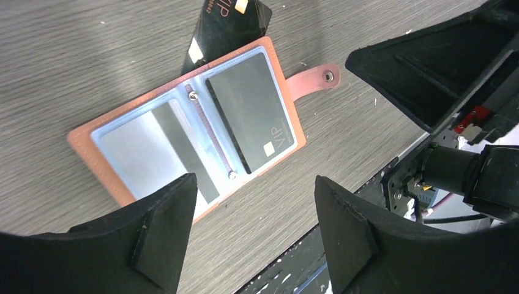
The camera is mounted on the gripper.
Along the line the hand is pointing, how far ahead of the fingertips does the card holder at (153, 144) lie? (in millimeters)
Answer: 35 mm
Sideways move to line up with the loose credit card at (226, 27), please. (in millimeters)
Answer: Left 21 mm
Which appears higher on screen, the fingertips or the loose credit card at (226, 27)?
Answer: The loose credit card at (226, 27)
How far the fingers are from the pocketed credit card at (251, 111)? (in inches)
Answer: 3.2 in
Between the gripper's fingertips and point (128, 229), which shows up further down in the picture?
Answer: Point (128, 229)
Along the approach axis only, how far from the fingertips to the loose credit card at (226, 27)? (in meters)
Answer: 0.114 m
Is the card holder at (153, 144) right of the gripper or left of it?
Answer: Left
